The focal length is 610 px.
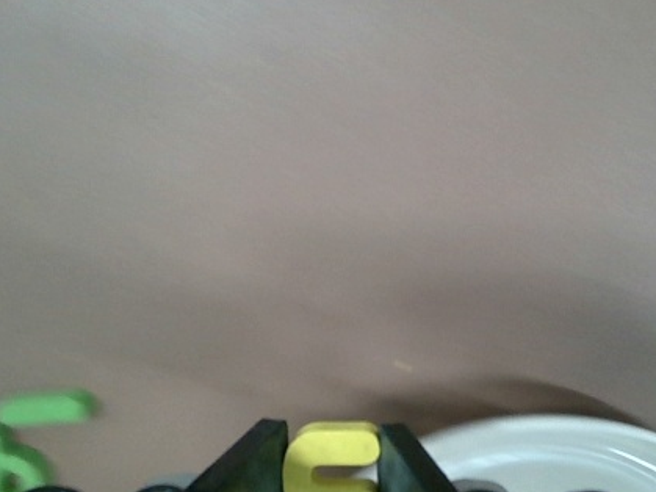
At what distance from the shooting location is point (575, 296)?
0.659 ft

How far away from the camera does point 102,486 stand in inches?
9.21

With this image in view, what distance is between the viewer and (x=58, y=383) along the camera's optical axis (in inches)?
8.99

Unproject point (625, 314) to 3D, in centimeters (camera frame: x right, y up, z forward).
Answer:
(10.2, -2.3, 20.0)

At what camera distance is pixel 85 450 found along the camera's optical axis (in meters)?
0.232

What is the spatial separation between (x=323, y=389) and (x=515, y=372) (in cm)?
6.8

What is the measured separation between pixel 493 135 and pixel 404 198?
1.42 inches

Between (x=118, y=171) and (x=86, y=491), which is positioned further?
(x=86, y=491)

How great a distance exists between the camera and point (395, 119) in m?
0.198

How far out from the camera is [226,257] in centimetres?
21.3

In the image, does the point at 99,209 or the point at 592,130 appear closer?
the point at 592,130

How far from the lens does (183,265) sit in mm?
215

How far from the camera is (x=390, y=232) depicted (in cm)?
20.5

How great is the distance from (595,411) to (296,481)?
0.374 ft

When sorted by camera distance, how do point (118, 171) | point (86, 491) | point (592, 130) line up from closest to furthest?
point (592, 130)
point (118, 171)
point (86, 491)

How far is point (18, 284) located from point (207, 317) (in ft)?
0.226

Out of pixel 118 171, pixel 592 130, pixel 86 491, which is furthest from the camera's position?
pixel 86 491

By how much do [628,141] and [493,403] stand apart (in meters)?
0.100

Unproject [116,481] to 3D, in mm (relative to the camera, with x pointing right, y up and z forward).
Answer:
(-78, -87, 233)

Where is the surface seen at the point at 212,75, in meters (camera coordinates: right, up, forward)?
(-0.038, 0.057, 0.203)

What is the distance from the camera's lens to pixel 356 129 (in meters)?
0.201

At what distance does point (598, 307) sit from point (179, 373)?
0.489 ft

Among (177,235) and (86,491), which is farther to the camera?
(86,491)
